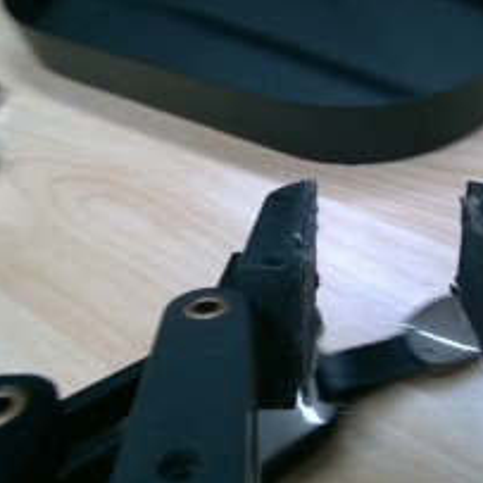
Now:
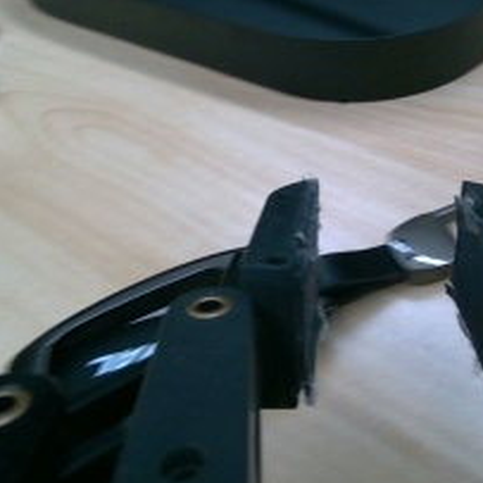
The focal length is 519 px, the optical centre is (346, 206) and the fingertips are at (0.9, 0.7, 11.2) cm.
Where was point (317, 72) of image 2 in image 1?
[326, 134]
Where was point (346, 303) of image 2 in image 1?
[359, 398]
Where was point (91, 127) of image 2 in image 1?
[97, 197]
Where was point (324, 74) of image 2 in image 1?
[333, 136]
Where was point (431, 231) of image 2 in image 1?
[452, 316]
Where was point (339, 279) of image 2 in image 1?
[353, 380]
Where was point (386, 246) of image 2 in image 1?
[402, 337]
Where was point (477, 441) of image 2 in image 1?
out of view
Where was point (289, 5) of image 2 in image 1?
[297, 56]
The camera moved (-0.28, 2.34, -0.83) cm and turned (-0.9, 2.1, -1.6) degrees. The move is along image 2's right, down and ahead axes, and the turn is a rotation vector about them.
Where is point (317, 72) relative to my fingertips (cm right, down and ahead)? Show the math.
In image 1: (326, 134)
Lens distortion: small
Without the rotation = (326, 134) rotated by (0.9, -2.1, 1.6) degrees = (309, 125)
Parallax in y = 125 - 72 = 53 px
Pixels from centre = 125 - 206 = -81 px
Depth = (focal length * move down - pixels from centre * move ahead) / parallax = (519 * 2.34 - (-81) * (-0.83)) / 53 = (1214.46 - 67.23) / 53 = 1147.23 / 53 = 21.6 cm
Right of the camera = (x - centre x) * depth / focal length = (317 - 346) * 21.6 / 519 = -1.2 cm
Down from the camera = (y - centre y) * depth / focal length = (72 - 206) * 21.6 / 519 = -5.6 cm
From the fingertips = (right, down, depth) - fingertips = (-1.2, -5.6, 21.6) - (0.9, 0.7, 11.2) = (-2.1, -6.3, 10.4) cm
Between the fingers? no
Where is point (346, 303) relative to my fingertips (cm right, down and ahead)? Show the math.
In image 1: (359, 398)
Lens distortion: small
Without the rotation = (359, 398) rotated by (0.9, -2.1, 1.6) degrees = (335, 389)
Parallax in y = 389 - 303 = 86 px
Pixels from centre = 389 - 206 = 183 px
Depth = (focal length * move down - pixels from centre * move ahead) / parallax = (519 * 2.34 - 183 * (-0.83)) / 86 = (1214.46 - (-151.89)) / 86 = 1366.35 / 86 = 15.9 cm
Right of the camera = (x - centre x) * depth / focal length = (346 - 346) * 15.9 / 519 = 0.0 cm
Down from the camera = (y - centre y) * depth / focal length = (303 - 206) * 15.9 / 519 = 3.0 cm
From the fingertips = (right, down, depth) - fingertips = (0.0, 3.0, 15.9) - (0.9, 0.7, 11.2) = (-0.9, 2.3, 4.7) cm
Between the fingers? no
